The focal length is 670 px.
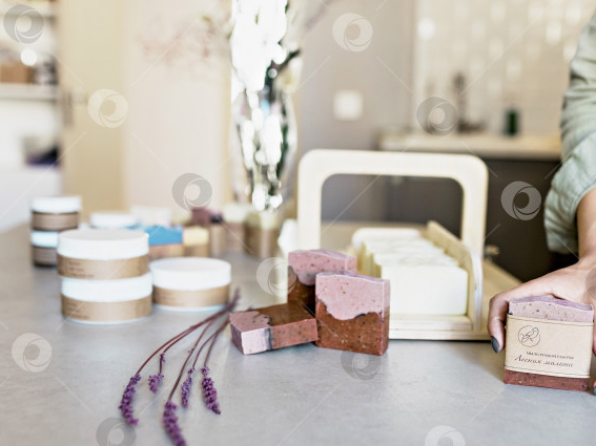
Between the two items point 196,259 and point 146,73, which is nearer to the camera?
point 196,259

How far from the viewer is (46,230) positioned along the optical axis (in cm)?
126

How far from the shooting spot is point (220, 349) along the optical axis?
811 mm

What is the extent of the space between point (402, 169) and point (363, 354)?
331 millimetres

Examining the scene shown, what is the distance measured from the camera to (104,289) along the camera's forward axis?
0.90 metres

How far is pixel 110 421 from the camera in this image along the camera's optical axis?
1.98ft

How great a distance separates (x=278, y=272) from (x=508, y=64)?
248cm

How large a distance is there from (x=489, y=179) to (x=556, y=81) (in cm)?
107

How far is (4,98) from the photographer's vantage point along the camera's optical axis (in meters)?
4.02

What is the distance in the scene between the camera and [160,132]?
4706 millimetres

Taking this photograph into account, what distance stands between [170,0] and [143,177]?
4.02 ft

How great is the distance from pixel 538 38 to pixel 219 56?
2.26 meters

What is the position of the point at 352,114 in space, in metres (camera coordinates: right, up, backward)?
(0.26, 0.51, -3.09)

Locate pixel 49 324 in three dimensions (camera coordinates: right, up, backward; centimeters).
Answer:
(-33, -14, -91)

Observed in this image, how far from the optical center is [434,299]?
0.88m

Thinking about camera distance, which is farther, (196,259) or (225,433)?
(196,259)

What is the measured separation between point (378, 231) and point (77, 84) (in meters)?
3.29

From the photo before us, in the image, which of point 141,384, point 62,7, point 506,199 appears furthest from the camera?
point 62,7

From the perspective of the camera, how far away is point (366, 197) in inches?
122

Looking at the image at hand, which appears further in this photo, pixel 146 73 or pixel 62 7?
pixel 146 73

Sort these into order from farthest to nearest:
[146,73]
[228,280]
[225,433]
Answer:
[146,73]
[228,280]
[225,433]

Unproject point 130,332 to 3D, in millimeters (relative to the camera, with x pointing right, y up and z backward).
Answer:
(-215, -141, -877)

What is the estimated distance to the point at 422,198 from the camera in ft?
8.97
